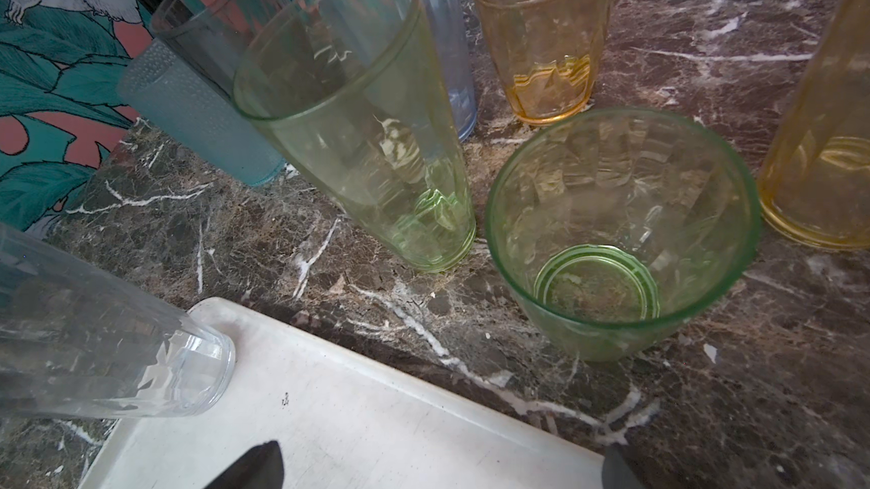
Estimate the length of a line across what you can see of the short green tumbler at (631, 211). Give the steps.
True span ≈ 8.3 cm
Edge pixels: (516, 297), (726, 143)
Span in pixels = sqrt((726 - 516)^2 + (297 - 143)^2) = 260 px
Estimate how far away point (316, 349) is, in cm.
23.8
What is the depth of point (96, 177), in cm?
48.1
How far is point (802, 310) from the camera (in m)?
0.161
